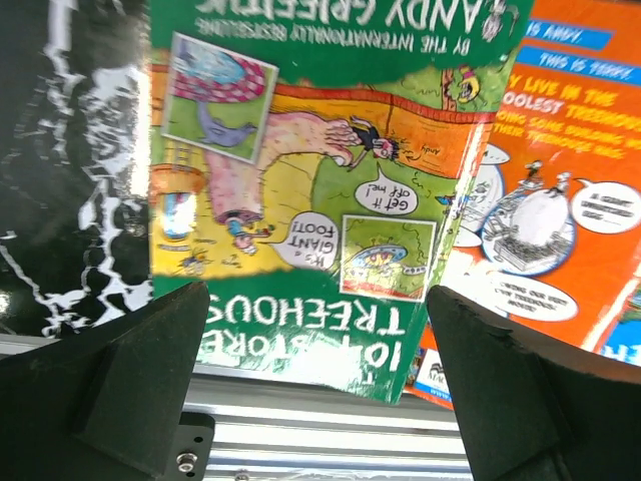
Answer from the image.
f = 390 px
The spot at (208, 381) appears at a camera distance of 27.6 centimetres.
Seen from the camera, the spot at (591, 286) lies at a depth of 17.9 centimetres.
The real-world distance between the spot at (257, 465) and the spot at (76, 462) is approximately 26.6 centimetres.
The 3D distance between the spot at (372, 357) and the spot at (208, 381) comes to 14.0 centimetres.
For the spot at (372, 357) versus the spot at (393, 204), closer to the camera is the spot at (393, 204).
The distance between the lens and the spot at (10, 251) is 19.6 centimetres.
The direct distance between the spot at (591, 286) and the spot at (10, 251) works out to 28.4 centimetres.
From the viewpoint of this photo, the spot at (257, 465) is 30.4 centimetres away.
